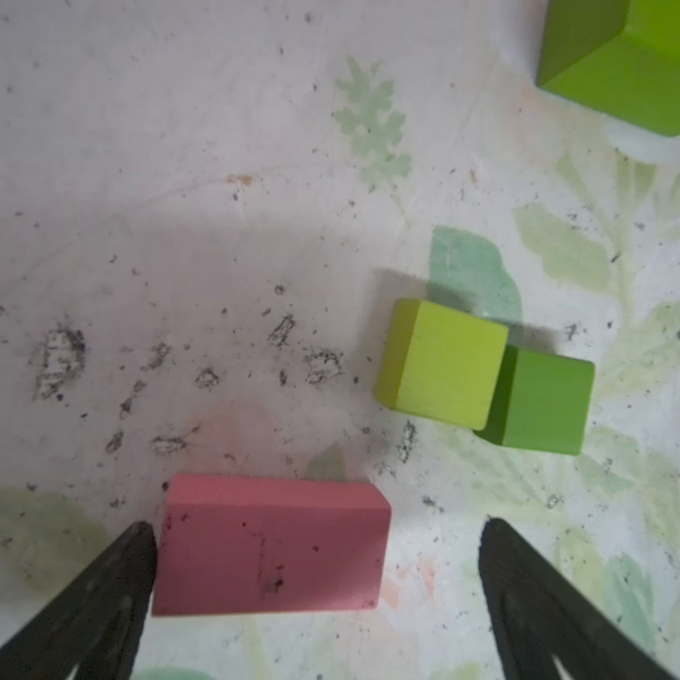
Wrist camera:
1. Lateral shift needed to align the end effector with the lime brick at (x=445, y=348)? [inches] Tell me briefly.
Approximately 1.4 in to the right.
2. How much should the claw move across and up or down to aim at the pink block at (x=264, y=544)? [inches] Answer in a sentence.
Go 0.5 in to the left and 0.0 in up.
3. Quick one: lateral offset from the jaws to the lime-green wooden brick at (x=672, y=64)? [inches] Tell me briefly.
Roughly 3.9 in to the right.
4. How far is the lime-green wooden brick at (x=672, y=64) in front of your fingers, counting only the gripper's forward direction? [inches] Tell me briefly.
Approximately 2.5 in.
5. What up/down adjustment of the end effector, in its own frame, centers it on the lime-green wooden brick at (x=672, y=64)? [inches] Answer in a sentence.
For the arm to point straight at the lime-green wooden brick at (x=672, y=64), its up/down shift in the gripper's frame is 4.0 in up.
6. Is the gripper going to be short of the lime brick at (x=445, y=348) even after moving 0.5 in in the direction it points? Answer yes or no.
Yes.
